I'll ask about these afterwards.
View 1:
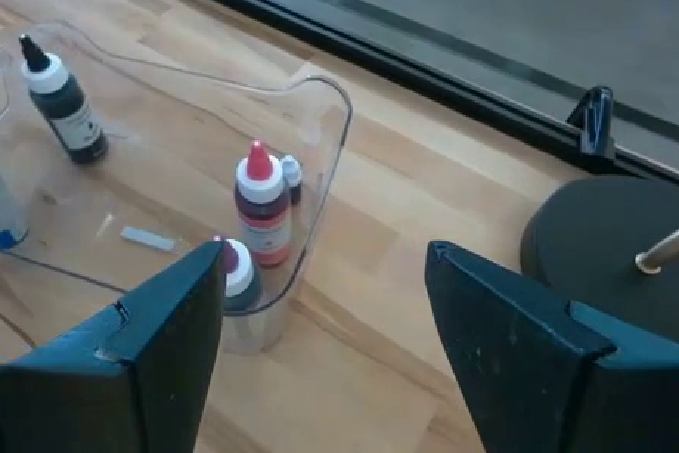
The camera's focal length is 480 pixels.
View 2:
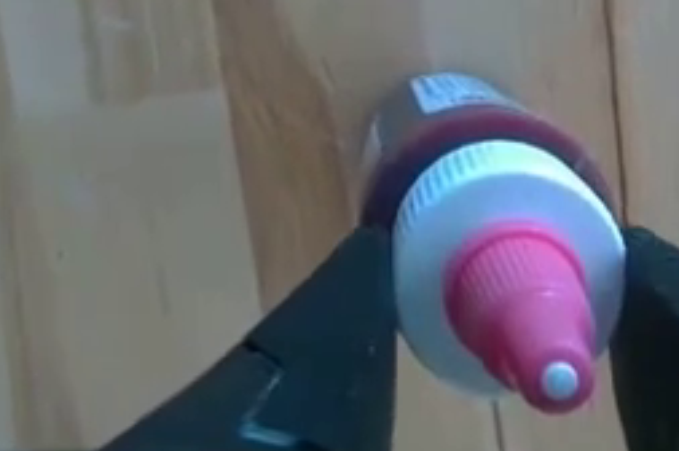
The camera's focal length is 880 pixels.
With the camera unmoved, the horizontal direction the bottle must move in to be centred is left.
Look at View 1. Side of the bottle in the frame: left.
